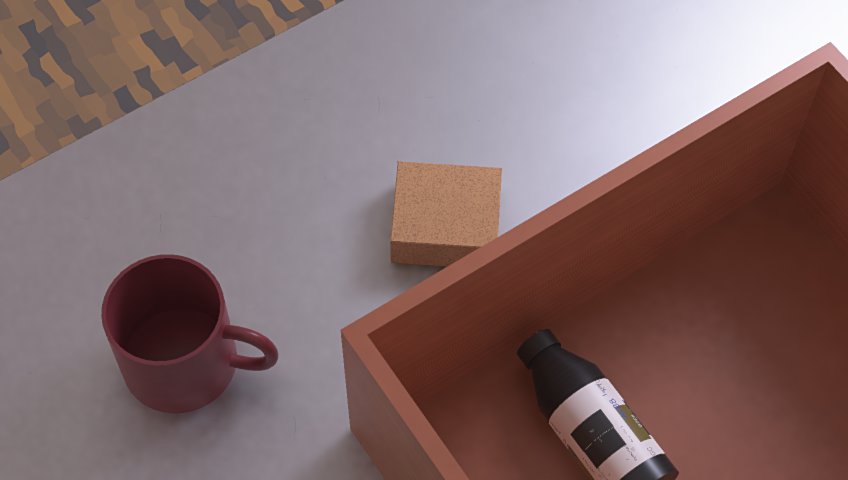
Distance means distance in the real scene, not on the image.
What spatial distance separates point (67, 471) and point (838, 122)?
599mm

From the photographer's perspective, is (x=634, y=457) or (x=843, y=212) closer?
(x=634, y=457)

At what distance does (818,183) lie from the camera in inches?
47.59

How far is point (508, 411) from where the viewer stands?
1.17 meters

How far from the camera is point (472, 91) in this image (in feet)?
4.27

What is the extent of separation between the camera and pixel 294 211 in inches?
49.19

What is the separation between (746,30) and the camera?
1331mm

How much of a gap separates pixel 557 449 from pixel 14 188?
1.530ft

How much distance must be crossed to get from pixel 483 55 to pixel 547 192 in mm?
137

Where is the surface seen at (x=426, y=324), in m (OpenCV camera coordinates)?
(0.002, 0.055, 1.059)

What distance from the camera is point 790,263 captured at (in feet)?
4.02

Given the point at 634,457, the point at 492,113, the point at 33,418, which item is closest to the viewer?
the point at 634,457

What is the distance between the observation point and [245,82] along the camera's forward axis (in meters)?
1.30

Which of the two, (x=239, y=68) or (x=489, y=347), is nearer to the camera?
(x=489, y=347)

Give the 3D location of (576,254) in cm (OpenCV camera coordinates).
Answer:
(10.6, 1.0, 112.0)

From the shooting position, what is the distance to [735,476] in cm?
114.7

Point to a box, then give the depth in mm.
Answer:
(443, 212), 1209 mm

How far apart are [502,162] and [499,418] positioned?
21.6cm

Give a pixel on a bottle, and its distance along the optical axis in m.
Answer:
(591,415), 1.113 m
